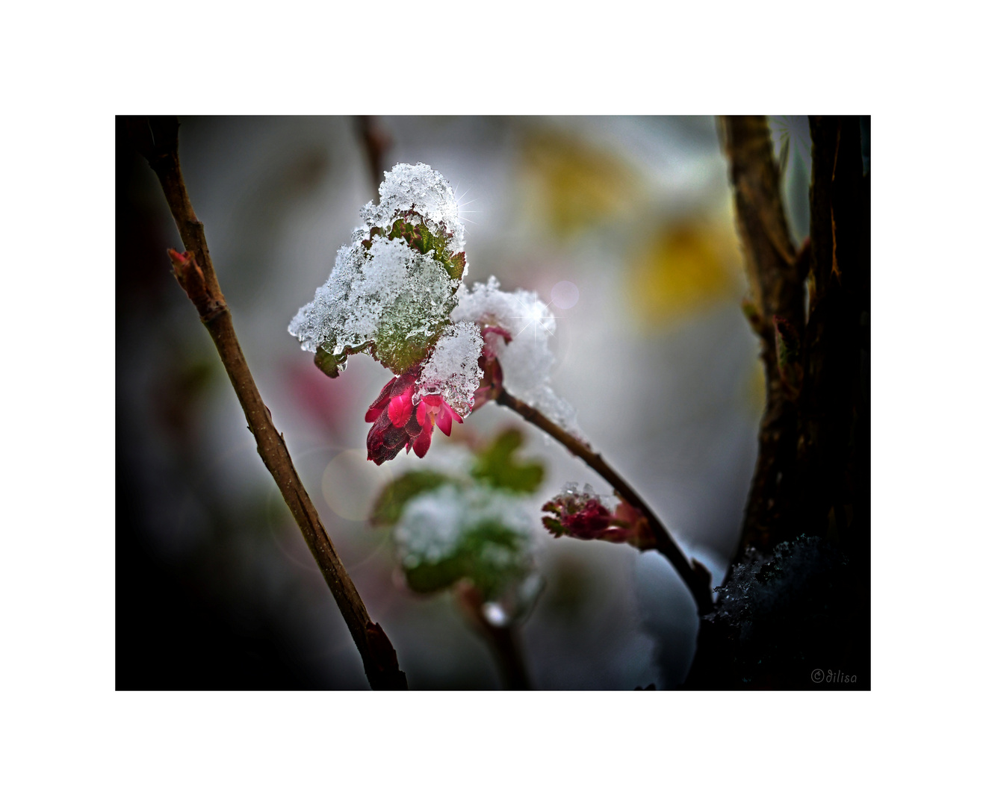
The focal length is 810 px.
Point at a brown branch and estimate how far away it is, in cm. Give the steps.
Location: (250, 402)
Endpoints: (140, 119), (385, 686)
Span in the image = √((385 - 140)² + (686 - 119)²) = 618 px
Real span ≈ 9.4 cm
Depth = focal length · real span / span in the image = 810 · 9.4 / 618 = 12.3 cm
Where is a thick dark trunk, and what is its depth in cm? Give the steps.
Location: (804, 428)
Endpoints: (792, 685), (819, 117)
Span in the image = √((819 - 792)² + (685 - 117)²) = 569 px
Real span ≈ 11.1 cm
Depth = focal length · real span / span in the image = 810 · 11.1 / 569 = 15.8 cm
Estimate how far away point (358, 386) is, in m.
0.166
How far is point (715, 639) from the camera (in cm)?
15.9
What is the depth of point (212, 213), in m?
0.163
